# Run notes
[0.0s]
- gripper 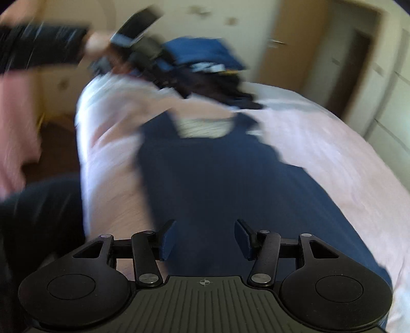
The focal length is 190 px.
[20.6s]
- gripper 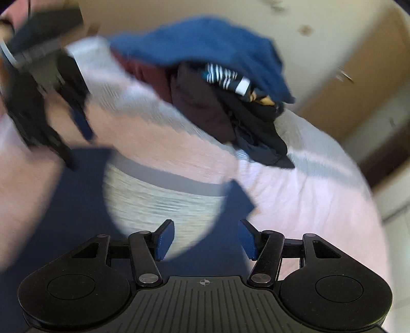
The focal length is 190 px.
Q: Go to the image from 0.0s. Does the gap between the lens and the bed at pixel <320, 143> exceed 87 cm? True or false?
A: False.
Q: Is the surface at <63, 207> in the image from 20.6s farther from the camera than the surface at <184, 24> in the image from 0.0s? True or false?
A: False.
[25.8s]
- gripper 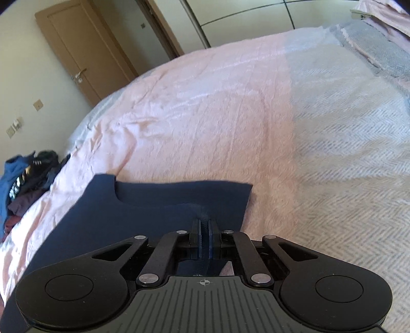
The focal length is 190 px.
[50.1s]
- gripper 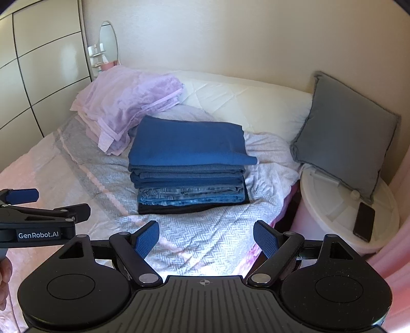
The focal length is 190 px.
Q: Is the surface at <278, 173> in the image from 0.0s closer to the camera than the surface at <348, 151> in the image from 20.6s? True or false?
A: True.
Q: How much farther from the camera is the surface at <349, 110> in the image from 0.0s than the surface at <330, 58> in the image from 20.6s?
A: 33.1 cm.
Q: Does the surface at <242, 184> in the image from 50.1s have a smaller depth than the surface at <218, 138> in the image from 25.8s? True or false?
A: False.
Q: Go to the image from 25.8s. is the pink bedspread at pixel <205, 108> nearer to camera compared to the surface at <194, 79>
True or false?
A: True.
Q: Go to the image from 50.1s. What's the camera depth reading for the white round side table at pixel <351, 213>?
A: About 51.9 cm.
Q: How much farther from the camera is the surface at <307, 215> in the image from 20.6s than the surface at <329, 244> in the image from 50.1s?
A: 32.0 cm.
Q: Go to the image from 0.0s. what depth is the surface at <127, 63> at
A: About 26.7 cm.
